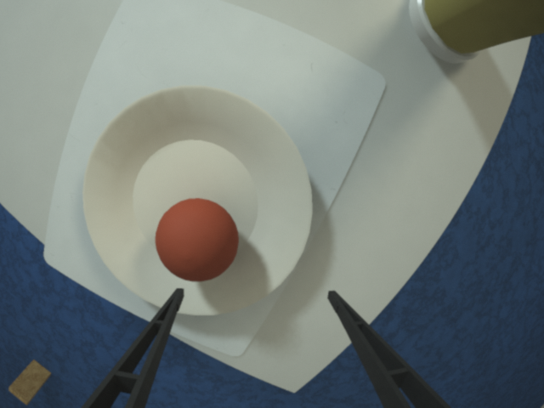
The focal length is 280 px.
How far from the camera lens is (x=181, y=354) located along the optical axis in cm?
100.3

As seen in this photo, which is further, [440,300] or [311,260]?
[440,300]

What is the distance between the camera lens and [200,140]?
22.9 cm

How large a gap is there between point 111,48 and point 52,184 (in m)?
0.16

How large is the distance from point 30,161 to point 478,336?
5.876 feet

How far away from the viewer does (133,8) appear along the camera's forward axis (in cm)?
19.8

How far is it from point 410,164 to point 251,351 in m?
0.26

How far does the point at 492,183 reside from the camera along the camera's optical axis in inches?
35.50

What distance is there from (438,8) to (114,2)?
30.7cm

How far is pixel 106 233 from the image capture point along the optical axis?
22.9 centimetres

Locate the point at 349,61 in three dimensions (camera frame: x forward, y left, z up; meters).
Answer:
(0.223, -0.073, 0.127)

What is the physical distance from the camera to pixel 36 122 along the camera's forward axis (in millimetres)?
216

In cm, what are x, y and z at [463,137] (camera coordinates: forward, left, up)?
(24.5, -20.6, 6.9)

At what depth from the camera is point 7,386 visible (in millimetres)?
1114

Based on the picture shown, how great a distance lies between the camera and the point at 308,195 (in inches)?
8.79

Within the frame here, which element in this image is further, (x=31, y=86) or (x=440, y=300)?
(x=440, y=300)

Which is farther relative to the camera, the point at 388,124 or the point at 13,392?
the point at 13,392

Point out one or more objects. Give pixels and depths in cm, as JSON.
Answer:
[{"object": "plate", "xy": [201, 162], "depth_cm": 23.3}, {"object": "ball", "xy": [196, 240], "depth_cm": 18.2}]
